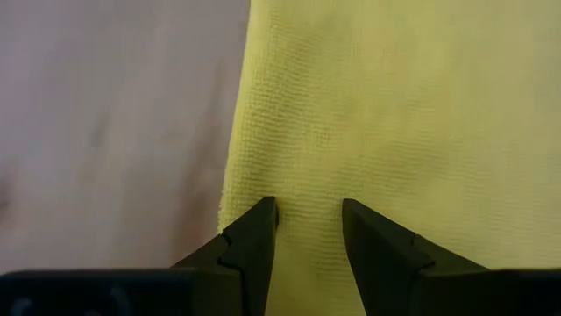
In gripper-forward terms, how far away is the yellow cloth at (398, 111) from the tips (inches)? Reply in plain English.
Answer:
The forward distance from the fingertips along the approach axis to the yellow cloth at (398, 111) is 0.8 inches.
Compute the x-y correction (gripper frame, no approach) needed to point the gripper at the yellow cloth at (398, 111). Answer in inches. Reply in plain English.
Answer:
The sideways and vertical offset from the gripper's axis to the yellow cloth at (398, 111) is 1.5 inches to the right and 1.4 inches up.
